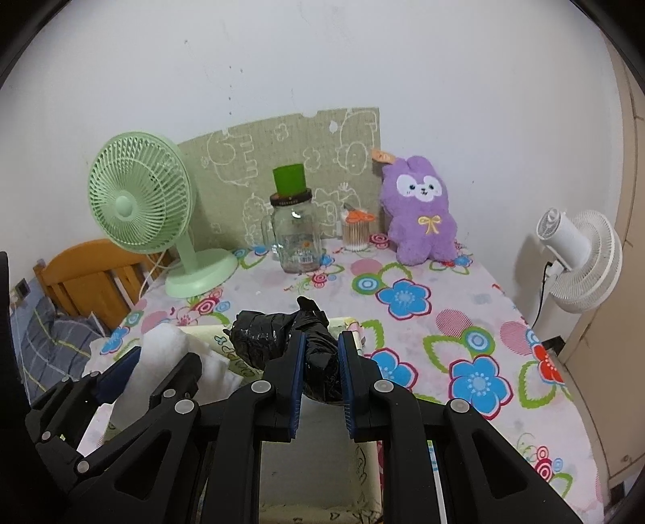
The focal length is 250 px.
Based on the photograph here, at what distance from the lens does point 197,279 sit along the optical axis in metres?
0.440

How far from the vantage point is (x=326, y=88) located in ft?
1.270

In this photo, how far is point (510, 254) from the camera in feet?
1.884

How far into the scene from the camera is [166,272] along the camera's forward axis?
0.527m

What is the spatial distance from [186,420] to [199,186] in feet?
1.832

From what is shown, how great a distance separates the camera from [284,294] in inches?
15.76

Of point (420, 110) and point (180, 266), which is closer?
point (420, 110)

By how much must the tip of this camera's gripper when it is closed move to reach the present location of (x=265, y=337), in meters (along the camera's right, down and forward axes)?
(-0.034, 0.001, 0.015)

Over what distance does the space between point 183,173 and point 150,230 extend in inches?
4.08

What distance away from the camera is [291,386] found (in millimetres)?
77

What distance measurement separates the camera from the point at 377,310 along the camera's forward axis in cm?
33.8

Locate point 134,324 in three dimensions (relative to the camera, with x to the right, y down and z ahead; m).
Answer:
(-0.355, 0.092, 0.369)

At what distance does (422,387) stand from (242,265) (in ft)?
1.346

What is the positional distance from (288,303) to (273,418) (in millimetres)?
314

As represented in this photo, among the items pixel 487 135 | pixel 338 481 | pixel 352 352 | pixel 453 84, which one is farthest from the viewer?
pixel 487 135

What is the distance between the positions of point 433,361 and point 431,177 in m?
0.342

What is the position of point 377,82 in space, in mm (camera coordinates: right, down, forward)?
(114, -388, 374)

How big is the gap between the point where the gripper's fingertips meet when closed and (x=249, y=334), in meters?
0.049

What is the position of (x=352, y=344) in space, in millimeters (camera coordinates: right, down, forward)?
(14, 30, 107)

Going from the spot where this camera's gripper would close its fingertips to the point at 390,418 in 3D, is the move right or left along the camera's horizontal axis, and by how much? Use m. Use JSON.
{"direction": "right", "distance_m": 0.019}

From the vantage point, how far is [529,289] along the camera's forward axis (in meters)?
0.641

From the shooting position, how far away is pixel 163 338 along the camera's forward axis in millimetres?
129

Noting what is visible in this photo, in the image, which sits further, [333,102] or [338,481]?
[333,102]

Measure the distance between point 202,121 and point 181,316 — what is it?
402 mm

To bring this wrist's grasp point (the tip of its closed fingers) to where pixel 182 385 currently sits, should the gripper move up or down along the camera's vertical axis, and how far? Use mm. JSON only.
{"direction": "down", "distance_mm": 18}

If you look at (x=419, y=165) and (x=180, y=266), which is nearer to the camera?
(x=419, y=165)

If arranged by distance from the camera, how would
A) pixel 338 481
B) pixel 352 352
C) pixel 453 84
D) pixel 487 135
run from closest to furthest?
pixel 352 352
pixel 338 481
pixel 453 84
pixel 487 135
